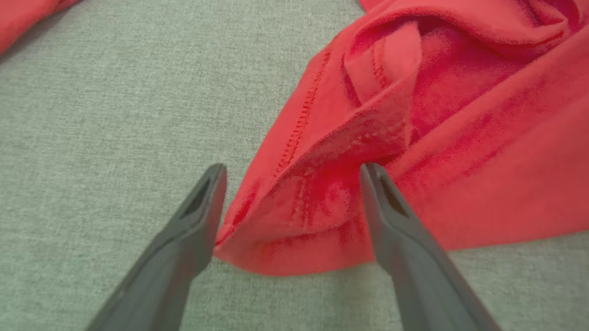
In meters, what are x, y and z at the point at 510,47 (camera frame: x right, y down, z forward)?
(0.100, -0.054, 0.149)

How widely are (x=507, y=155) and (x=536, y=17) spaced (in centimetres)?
9.0

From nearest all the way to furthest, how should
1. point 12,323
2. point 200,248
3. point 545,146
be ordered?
1. point 200,248
2. point 12,323
3. point 545,146

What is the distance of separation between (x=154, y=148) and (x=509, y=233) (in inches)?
5.84

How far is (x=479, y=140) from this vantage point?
0.138 m

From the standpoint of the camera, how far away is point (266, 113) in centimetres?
15.1

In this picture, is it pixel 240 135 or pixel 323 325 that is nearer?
pixel 323 325

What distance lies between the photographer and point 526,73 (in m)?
0.143

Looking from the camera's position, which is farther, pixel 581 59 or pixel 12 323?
pixel 581 59

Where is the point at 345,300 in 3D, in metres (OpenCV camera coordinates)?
(0.018, 0.048, 0.117)

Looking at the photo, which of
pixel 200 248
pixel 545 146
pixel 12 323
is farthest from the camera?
pixel 545 146

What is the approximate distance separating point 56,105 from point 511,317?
0.685ft

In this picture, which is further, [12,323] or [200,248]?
[12,323]

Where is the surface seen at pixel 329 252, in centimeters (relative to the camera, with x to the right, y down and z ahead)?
(1.3, 3.2, 12.1)

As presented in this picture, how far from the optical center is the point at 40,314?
0.110 meters

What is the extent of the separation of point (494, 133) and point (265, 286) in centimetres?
11.3

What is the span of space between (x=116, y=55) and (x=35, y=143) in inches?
2.33

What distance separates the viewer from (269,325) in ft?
0.370

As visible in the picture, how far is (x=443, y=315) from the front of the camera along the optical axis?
6.3 cm

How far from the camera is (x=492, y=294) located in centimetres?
11.8

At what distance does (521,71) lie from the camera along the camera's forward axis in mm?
144

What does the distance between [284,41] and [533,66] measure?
4.69 inches

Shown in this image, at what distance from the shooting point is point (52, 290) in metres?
0.114
